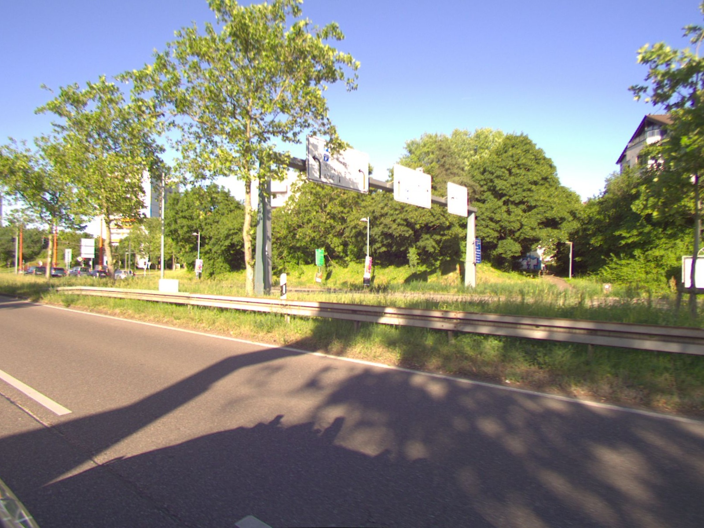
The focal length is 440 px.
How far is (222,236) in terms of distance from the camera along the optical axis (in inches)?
1933

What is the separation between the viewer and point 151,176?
2532 centimetres

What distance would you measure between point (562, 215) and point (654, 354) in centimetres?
3597

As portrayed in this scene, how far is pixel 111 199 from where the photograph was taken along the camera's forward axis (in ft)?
70.9

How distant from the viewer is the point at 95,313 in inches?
544

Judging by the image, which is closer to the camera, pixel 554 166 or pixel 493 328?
pixel 493 328

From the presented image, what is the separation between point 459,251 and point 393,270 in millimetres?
6405

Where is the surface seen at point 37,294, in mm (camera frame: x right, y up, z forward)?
(-13966, -1296, 18973)

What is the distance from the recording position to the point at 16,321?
38.5ft

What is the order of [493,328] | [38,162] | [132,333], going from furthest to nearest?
[38,162]
[132,333]
[493,328]

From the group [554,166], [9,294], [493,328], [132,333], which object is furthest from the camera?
[554,166]

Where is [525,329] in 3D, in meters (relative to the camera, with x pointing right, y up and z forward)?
(2.52, -0.93, 6.49)

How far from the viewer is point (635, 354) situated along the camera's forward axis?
230 inches

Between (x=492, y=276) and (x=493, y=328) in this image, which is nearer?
(x=493, y=328)

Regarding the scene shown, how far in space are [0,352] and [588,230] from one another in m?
42.9

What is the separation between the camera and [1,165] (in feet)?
86.2

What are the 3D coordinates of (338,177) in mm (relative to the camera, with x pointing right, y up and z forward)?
(-647, 3946, 20666)

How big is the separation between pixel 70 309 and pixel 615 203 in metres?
37.1

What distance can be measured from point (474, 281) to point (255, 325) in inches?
1024

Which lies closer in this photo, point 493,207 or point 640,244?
point 640,244

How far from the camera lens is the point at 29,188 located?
28.5 m

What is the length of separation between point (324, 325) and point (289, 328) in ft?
2.31

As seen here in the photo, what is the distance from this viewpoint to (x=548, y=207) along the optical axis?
38.5 meters
